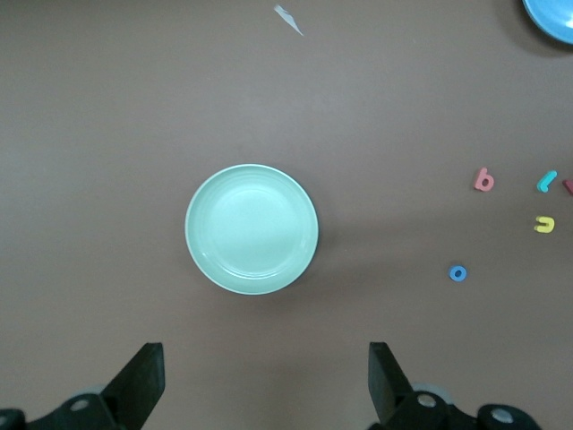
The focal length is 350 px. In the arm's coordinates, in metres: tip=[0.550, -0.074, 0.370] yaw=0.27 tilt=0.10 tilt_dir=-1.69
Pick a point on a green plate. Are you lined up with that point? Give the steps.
Green plate: at (252, 223)
Going straight down, the gripper lands at: (292, 215)
Error right in the picture ≈ -0.062 m
Error up in the picture ≈ -0.011 m
Picture right, in the arm's axes = (cos(yaw), sin(yaw)) = (cos(0.27), sin(0.27)) = (0.964, 0.267)
Picture up, in the arm's axes = (-sin(yaw), cos(yaw)) = (-0.267, 0.964)
Move = error right * picture right + error up * picture up = -0.062 * (0.964, 0.267) + (-0.011) * (-0.267, 0.964) = (-0.057, -0.027) m
New position = tip + move = (0.550, -0.074) + (-0.057, -0.027) = (0.493, -0.101) m
Length of the move = sqrt((-0.057)^2 + (-0.027)^2) = 0.063 m
Lined up (within 0.02 m)? 0.063 >= 0.02, so no
